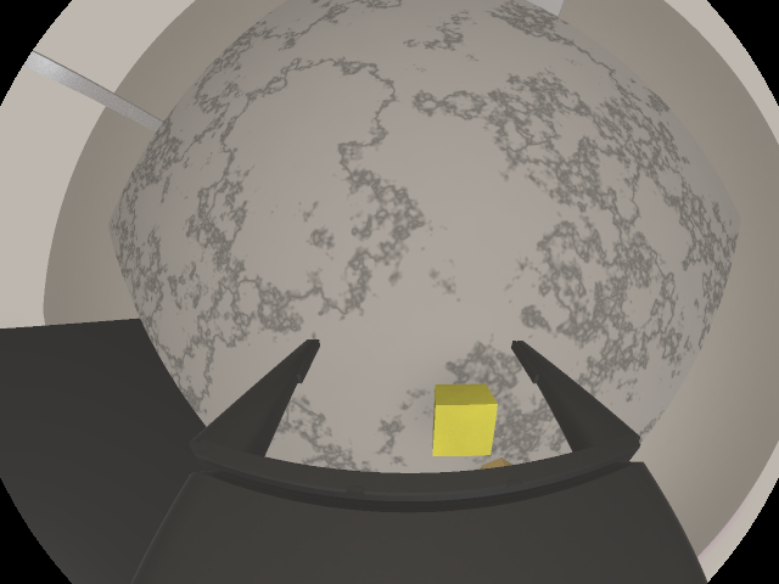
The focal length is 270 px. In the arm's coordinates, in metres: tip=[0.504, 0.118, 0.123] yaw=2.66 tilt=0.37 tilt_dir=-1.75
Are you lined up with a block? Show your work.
Block: pixel (463, 420)
Going straight down, the gripper lands at: (422, 325)
Error right in the image ≈ 0.031 m
Error up in the image ≈ -0.058 m
Image right, in the arm's axes = (cos(yaw), sin(yaw)) = (cos(2.66), sin(2.66)) = (-0.886, 0.463)
Image up, in the arm's axes = (-sin(yaw), cos(yaw)) = (-0.463, -0.886)
Move = error right * image right + error up * image up = 0.031 * (-0.886, 0.463) + (-0.058) * (-0.463, -0.886) = (-0.001, 0.066) m
New position = tip + move = (0.504, 0.118) + (-0.001, 0.066) = (0.503, 0.184) m
Length of the move = sqrt((-0.001)^2 + 0.066^2) = 0.066 m
Lined up (within 0.02 m)? 0.066 >= 0.02, so no
